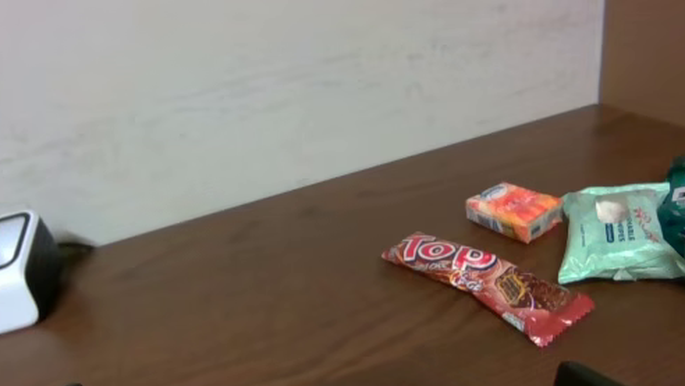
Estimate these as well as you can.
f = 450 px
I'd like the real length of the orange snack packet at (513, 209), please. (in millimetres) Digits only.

80

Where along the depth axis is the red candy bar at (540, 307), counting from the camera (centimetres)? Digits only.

31.3

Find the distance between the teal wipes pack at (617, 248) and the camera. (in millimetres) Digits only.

325

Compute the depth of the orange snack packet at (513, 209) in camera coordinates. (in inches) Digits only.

16.1

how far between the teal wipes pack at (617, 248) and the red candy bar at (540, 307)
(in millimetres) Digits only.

75

